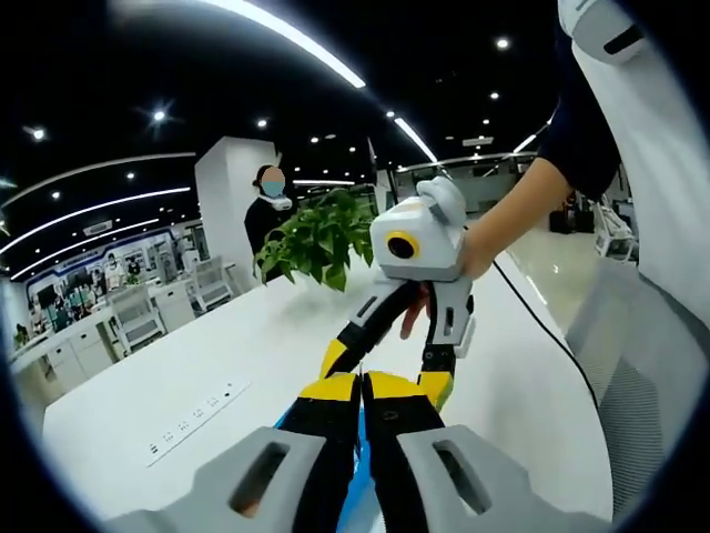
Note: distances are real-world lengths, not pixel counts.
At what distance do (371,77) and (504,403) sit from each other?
363.4 cm

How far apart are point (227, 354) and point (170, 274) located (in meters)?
2.940

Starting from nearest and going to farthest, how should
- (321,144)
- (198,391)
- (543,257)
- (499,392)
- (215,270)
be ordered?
(499,392)
(198,391)
(215,270)
(543,257)
(321,144)

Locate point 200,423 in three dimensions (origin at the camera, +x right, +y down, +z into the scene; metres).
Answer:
(-0.270, 0.264, 0.259)

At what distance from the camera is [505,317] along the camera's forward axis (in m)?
0.432

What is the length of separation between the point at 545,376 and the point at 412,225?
311mm

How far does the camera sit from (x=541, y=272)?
2557mm

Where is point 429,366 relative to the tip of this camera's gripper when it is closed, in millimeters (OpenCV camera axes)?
(45, 11, 33)

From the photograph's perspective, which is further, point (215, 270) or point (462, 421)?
point (215, 270)

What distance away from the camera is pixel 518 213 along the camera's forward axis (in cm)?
21.4

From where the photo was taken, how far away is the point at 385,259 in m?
0.205

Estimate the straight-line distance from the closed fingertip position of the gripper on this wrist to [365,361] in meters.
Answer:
0.316

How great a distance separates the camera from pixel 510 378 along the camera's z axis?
0.880ft

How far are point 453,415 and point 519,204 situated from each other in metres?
0.271

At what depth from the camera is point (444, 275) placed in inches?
7.32

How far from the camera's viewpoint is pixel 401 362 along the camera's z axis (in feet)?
1.261

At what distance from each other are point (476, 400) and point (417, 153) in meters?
5.937

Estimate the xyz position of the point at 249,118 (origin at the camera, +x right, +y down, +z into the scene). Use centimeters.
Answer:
(-165.4, -221.7, 268.8)

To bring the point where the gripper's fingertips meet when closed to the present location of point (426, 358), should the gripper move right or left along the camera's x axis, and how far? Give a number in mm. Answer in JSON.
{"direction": "right", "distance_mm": 45}

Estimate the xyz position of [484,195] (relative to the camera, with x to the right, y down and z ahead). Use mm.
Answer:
(3062, -1758, 5024)

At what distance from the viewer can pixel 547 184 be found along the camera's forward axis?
197 mm

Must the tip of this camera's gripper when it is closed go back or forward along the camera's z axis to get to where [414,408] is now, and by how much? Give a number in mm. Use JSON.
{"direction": "back", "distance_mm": 44}

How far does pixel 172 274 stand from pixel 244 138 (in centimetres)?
231.7

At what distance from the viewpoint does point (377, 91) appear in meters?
2.909

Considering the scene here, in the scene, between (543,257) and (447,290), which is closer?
(447,290)

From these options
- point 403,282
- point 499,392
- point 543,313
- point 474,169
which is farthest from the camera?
point 474,169

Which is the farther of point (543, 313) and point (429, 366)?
point (543, 313)
